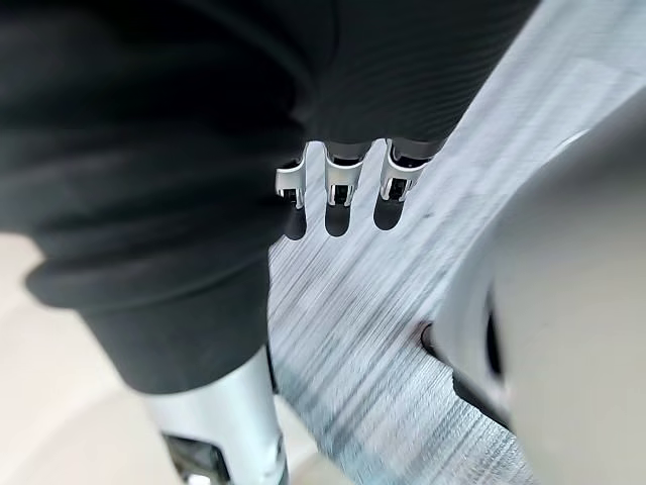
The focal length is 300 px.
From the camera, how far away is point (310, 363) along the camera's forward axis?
62.3 centimetres

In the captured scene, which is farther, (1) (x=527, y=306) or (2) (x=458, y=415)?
(2) (x=458, y=415)

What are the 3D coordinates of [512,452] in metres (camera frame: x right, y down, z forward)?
(0.306, 0.306, 0.473)

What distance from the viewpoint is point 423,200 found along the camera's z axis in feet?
1.909

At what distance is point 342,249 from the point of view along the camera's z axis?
63.6 cm

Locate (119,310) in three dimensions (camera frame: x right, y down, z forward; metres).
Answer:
(-0.034, 0.010, 0.054)

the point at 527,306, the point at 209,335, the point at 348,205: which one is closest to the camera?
the point at 209,335

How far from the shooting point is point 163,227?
0.162 feet

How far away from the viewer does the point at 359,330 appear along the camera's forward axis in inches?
23.46

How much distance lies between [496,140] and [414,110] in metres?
0.579

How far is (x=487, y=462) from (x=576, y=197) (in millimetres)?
569

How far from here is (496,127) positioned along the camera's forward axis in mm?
546

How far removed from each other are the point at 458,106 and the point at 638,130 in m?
0.041

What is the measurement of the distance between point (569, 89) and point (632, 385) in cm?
64.3

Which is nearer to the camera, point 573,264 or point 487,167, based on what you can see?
point 573,264

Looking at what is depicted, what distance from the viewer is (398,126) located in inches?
3.17

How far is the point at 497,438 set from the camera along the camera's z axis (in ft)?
1.586

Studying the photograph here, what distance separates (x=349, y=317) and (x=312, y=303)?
87 mm

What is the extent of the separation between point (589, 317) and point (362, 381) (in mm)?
547

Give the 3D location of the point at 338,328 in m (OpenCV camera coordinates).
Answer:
(0.046, 0.148, 0.613)

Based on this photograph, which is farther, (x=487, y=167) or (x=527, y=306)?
(x=487, y=167)

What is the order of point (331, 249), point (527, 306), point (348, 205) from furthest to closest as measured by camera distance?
point (331, 249) > point (348, 205) > point (527, 306)

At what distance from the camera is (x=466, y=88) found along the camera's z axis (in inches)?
2.75
